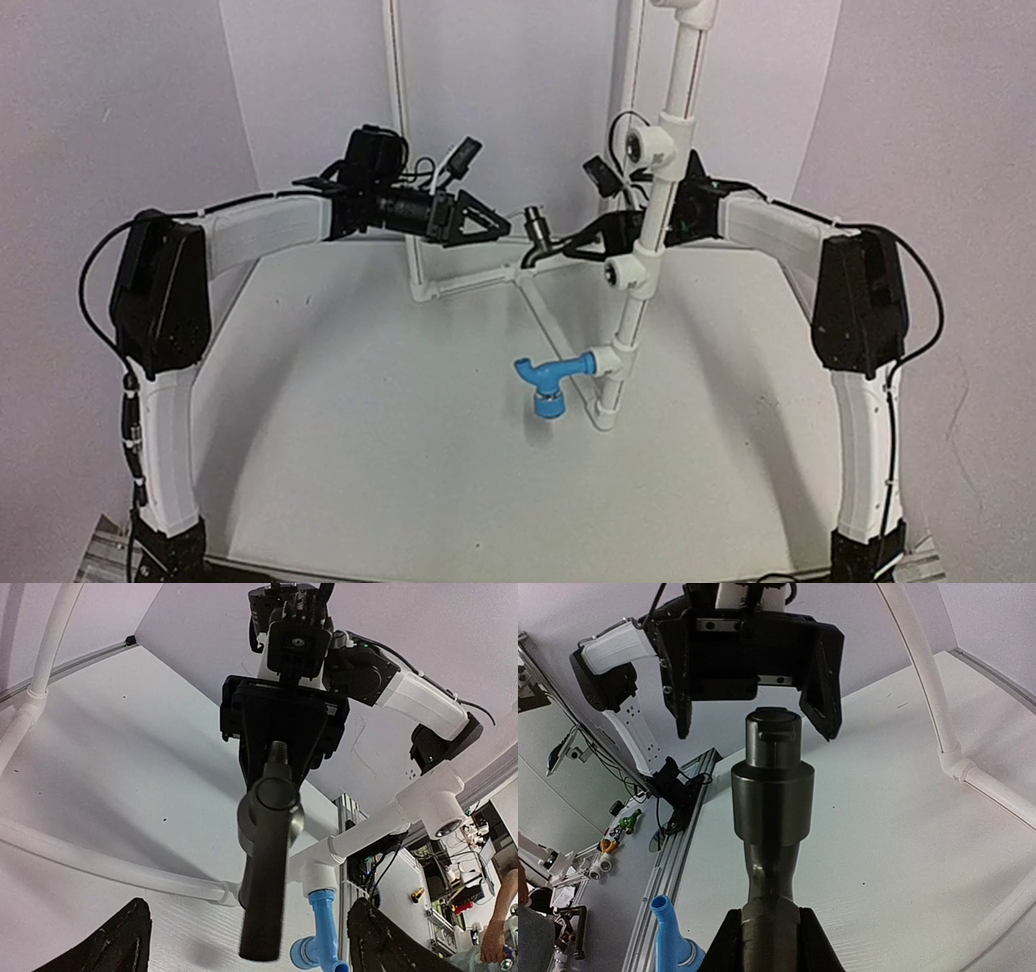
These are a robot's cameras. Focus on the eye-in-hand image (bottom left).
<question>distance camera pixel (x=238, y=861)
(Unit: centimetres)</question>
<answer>Pixel (x=238, y=861) sits about 42.9 cm away.</answer>
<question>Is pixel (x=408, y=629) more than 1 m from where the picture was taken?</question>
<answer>no</answer>
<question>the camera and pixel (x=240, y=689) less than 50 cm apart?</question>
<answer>yes</answer>
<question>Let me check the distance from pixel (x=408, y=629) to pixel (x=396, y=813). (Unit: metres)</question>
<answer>approx 0.504 m</answer>
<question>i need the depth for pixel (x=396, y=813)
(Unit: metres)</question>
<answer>Approximately 0.224 m.</answer>
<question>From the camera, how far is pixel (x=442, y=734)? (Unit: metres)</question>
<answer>Roughly 0.334 m.</answer>
